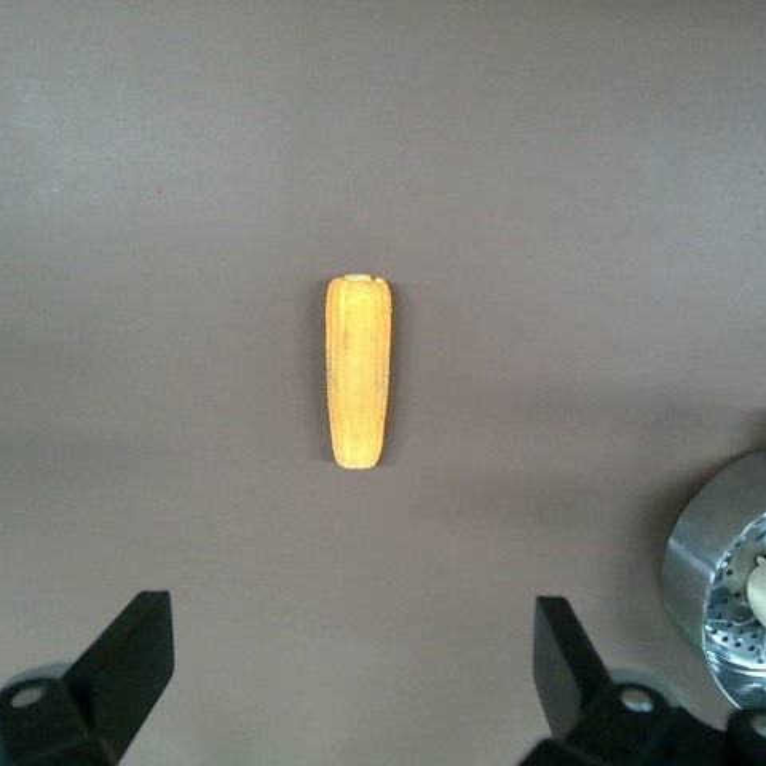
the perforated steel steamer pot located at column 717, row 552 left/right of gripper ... Right
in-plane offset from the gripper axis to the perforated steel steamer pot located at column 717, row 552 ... 25.9 cm to the right, 10.5 cm down
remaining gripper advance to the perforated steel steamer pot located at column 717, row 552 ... 29.8 cm
